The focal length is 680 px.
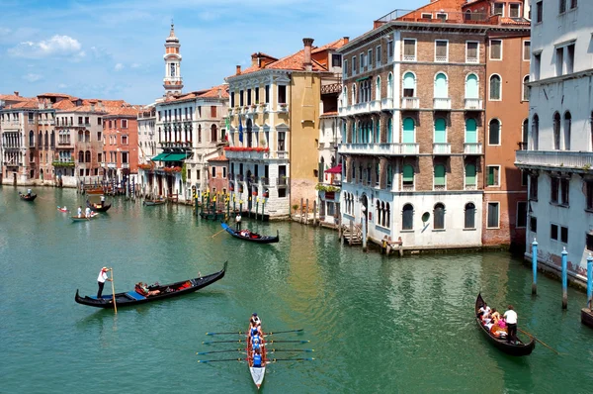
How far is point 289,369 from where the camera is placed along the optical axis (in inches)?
700

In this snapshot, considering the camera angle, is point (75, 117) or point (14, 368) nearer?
point (14, 368)

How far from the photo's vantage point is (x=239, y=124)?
49.3m

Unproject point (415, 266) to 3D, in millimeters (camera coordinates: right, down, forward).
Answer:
(5025, 2940, 28688)

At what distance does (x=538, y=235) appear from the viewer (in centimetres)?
2692

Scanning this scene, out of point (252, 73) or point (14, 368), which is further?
point (252, 73)

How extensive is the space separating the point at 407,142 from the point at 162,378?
17120 mm

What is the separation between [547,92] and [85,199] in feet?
163

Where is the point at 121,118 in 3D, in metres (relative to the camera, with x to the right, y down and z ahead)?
(-19.30, -8.65, 74.81)

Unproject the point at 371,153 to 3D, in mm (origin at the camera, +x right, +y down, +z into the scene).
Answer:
(3591, -2069, 32719)

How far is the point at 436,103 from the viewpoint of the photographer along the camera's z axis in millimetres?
30406

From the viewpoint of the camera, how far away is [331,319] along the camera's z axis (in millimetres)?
21906

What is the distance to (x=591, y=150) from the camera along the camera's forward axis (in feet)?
73.7

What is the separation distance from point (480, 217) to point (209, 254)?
1316 cm

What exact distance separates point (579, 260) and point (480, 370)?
8.18 meters

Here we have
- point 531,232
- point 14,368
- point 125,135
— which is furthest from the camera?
point 125,135

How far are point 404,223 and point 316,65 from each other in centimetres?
1728

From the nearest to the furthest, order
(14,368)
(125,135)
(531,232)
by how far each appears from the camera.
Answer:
(14,368), (531,232), (125,135)

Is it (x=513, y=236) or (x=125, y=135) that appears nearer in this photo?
(x=513, y=236)

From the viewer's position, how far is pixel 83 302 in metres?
22.5

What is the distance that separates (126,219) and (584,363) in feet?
122

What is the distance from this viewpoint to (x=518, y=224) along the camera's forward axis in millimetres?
31797

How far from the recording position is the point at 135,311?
23.2 meters
